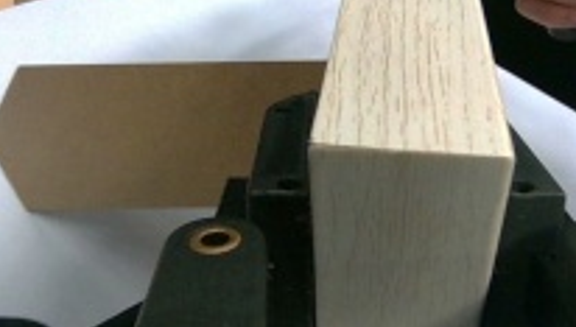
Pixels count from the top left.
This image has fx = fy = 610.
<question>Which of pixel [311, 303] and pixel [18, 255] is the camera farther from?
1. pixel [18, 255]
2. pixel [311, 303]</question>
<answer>1. pixel [18, 255]</answer>
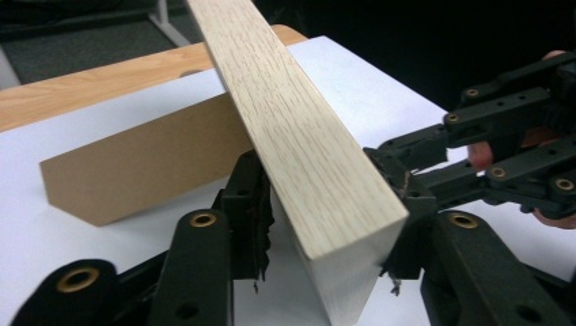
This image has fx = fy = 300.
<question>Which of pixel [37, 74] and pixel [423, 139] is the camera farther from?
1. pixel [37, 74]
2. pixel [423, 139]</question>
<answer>1. pixel [37, 74]</answer>
